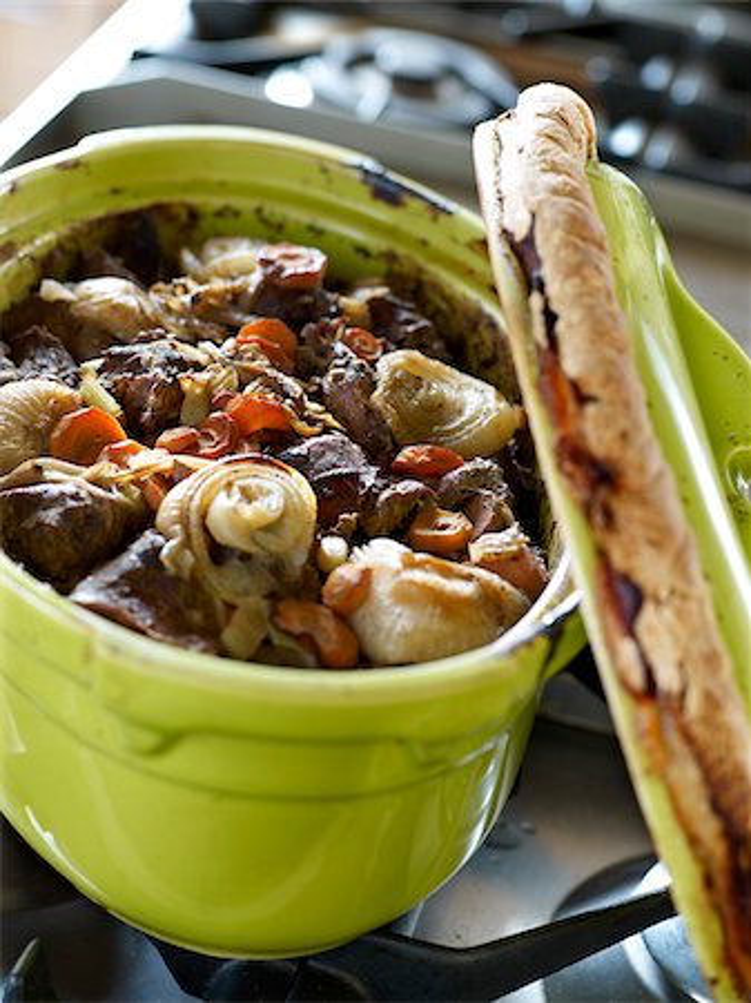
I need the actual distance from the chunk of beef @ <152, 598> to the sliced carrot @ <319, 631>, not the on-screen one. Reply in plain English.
Approximately 5.4 cm.
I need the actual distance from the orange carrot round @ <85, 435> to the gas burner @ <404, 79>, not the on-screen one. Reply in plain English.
Approximately 53.7 cm.
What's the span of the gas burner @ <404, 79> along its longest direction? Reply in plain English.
13.4 cm, roughly.
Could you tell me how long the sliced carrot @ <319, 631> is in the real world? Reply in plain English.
I'd guess 3.1 cm.
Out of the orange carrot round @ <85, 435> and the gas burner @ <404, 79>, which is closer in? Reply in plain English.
The orange carrot round is the nearer one.
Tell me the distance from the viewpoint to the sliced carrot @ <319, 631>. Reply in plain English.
Around 72.9 cm.
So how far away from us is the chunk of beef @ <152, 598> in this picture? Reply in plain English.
The camera is 72.4 cm from the chunk of beef @ <152, 598>.
